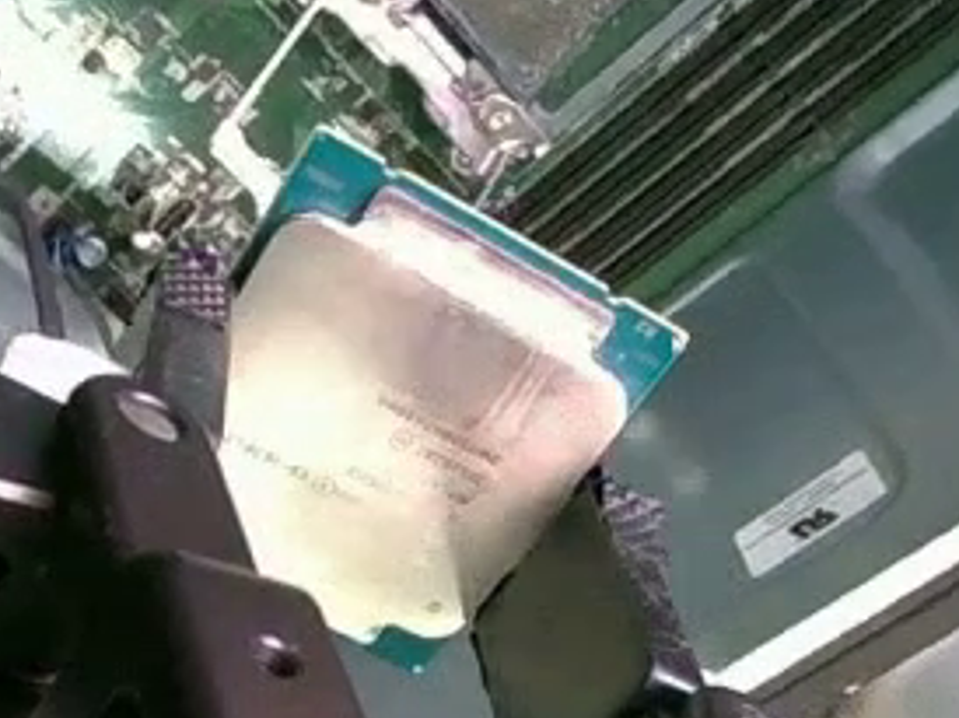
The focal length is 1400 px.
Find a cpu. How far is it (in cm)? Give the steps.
Location: (428, 411)
Edge pixels: (231, 318), (558, 508)
Span in the image = sqrt((558 - 231)^2 + (508 - 318)^2) = 378 px
True span ≈ 4.1 cm
Distance = focal length * true span / span in the image = 1400 * 4.1 / 378 = 15.2 cm
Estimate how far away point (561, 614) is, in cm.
14.3
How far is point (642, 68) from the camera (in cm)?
33.2
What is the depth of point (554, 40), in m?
0.33
